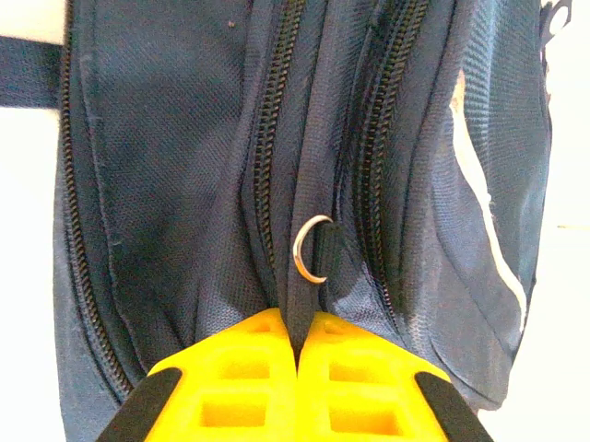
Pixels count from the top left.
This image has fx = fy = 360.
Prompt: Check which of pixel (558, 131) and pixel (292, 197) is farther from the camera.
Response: Pixel (558, 131)

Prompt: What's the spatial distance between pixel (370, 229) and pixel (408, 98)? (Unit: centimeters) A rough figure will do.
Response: 3 cm

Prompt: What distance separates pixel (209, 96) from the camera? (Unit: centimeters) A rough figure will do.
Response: 10 cm

